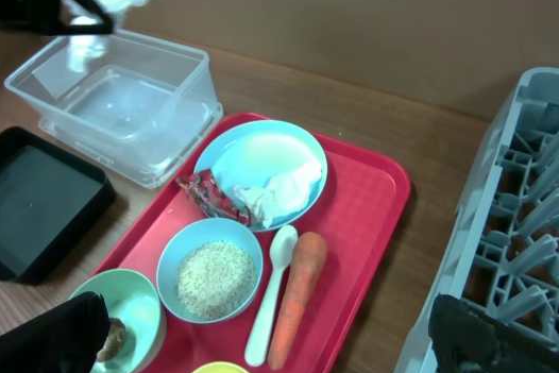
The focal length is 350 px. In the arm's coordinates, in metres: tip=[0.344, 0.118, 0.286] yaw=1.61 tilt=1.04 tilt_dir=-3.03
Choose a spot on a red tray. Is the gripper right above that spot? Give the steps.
Red tray: pixel (353, 215)
Spot straight below the gripper: below the picture
Offset right in the picture ≈ 0.070 m
Offset up in the picture ≈ 0.189 m
Picture right, in the arm's axes = (cos(yaw), sin(yaw)) = (cos(1.61), sin(1.61)) = (-0.039, 0.999)
Picture up, in the arm's axes = (-sin(yaw), cos(yaw)) = (-0.999, -0.039)
Move = offset right × picture right + offset up × picture up = 0.070 × (-0.039, 0.999) + 0.189 × (-0.999, -0.039) = (-0.192, 0.063) m
Target = tip + move = (0.344, 0.118) + (-0.192, 0.063) = (0.152, 0.181) m
Distance to move = √((-0.192)² + 0.063²) = 0.202 m
Lined up (within 0.02 m)? 0.202 ≥ 0.02, so no
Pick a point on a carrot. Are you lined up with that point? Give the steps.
Carrot: pixel (308, 259)
Spot straight below the gripper: below the picture
Offset right in the picture ≈ 0.012 m
Offset up in the picture ≈ 0.120 m
Picture right, in the arm's axes = (cos(yaw), sin(yaw)) = (cos(1.61), sin(1.61)) = (-0.039, 0.999)
Picture up, in the arm's axes = (-sin(yaw), cos(yaw)) = (-0.999, -0.039)
Move = offset right × picture right + offset up × picture up = 0.012 × (-0.039, 0.999) + 0.120 × (-0.999, -0.039) = (-0.120, 0.007) m
Target = tip + move = (0.344, 0.118) + (-0.120, 0.007) = (0.224, 0.125) m
Distance to move = √((-0.120)² + 0.007²) = 0.120 m
Lined up (within 0.02 m)? 0.120 ≥ 0.02, so no
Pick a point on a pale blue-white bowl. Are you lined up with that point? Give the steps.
Pale blue-white bowl: pixel (212, 229)
Spot straight below the gripper: below the picture
Offset right in the picture ≈ -0.100 m
Offset up in the picture ≈ 0.164 m
Picture right, in the arm's axes = (cos(yaw), sin(yaw)) = (cos(1.61), sin(1.61)) = (-0.039, 0.999)
Picture up, in the arm's axes = (-sin(yaw), cos(yaw)) = (-0.999, -0.039)
Move = offset right × picture right + offset up × picture up = -0.100 × (-0.039, 0.999) + 0.164 × (-0.999, -0.039) = (-0.160, -0.106) m
Target = tip + move = (0.344, 0.118) + (-0.160, -0.106) = (0.184, 0.012) m
Distance to move = √((-0.160)² + (-0.106)²) = 0.192 m
Lined up (within 0.02 m)? 0.192 ≥ 0.02, so no
